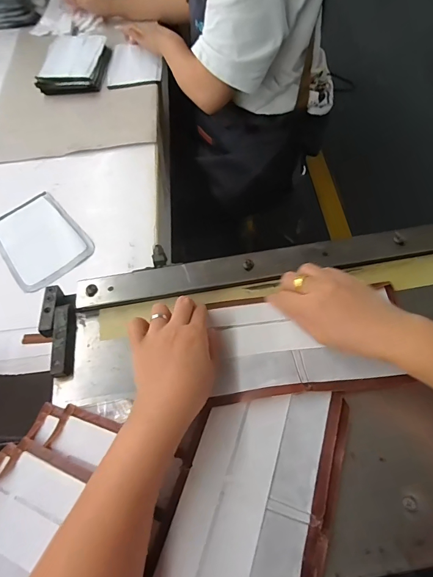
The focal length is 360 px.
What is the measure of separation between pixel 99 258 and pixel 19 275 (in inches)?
5.12

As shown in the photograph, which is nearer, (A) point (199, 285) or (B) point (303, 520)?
(B) point (303, 520)

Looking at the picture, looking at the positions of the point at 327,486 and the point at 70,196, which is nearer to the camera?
the point at 327,486

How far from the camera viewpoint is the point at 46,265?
2.038 ft

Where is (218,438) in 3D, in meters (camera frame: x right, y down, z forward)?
(0.002, 0.139, 0.333)

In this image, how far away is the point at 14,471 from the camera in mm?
328

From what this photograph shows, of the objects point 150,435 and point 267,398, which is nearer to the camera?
point 150,435

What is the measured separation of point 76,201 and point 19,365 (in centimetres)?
33.5

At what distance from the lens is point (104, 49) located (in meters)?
0.895

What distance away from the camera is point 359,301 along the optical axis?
31.8 centimetres

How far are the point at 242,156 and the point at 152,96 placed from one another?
0.237 metres

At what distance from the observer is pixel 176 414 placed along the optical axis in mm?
307

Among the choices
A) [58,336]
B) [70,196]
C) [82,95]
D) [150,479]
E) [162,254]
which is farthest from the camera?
[82,95]

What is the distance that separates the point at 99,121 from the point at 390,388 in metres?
0.763

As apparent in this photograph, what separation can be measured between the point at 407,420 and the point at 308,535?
0.453 feet

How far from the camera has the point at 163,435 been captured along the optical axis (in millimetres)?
296

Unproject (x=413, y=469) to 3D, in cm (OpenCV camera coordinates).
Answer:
(17.4, 16.0, 31.4)

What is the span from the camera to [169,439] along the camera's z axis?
0.297 metres

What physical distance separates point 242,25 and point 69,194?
0.422 m

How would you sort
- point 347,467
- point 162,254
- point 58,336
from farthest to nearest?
point 162,254 → point 58,336 → point 347,467

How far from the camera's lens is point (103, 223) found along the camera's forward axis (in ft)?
2.275

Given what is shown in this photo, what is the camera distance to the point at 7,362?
509 mm

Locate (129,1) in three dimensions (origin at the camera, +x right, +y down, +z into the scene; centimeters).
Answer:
(-22.8, -75.5, 96.5)
